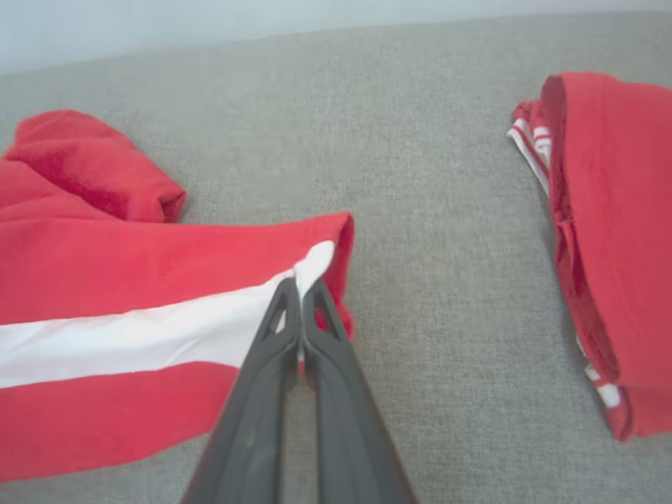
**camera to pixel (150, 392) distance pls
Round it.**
15 cm

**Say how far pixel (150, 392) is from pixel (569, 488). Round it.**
19 cm

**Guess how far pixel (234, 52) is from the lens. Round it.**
31 cm

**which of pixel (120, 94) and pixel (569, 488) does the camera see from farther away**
pixel (120, 94)

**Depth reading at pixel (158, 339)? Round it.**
14 cm

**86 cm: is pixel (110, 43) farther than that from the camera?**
no

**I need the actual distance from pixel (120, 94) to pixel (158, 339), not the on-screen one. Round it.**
25 cm

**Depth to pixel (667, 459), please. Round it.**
15 cm

